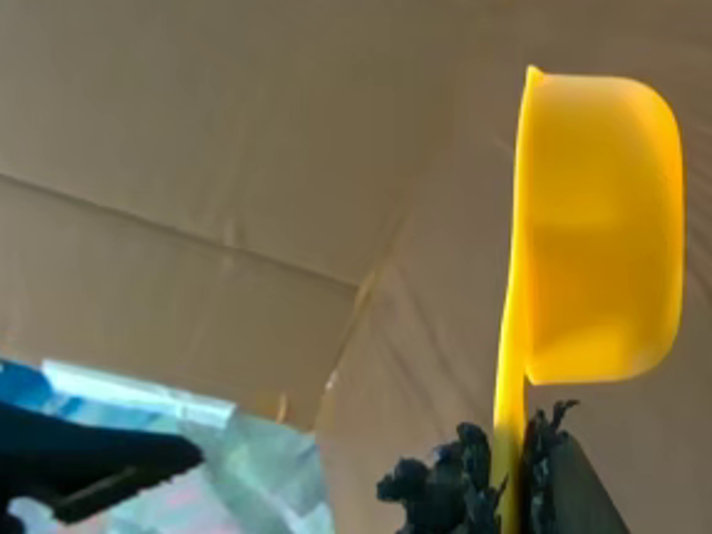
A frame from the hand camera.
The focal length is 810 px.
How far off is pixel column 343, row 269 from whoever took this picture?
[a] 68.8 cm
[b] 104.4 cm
[b]
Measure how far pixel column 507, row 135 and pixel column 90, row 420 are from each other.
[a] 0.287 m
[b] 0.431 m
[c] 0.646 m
[c]
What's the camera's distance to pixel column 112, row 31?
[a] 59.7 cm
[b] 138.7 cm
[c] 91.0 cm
[c]
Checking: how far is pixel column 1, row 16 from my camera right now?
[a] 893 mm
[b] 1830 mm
[a]
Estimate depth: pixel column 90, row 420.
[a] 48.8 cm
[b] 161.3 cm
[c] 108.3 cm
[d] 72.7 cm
[c]
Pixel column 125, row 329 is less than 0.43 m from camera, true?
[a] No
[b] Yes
[a]
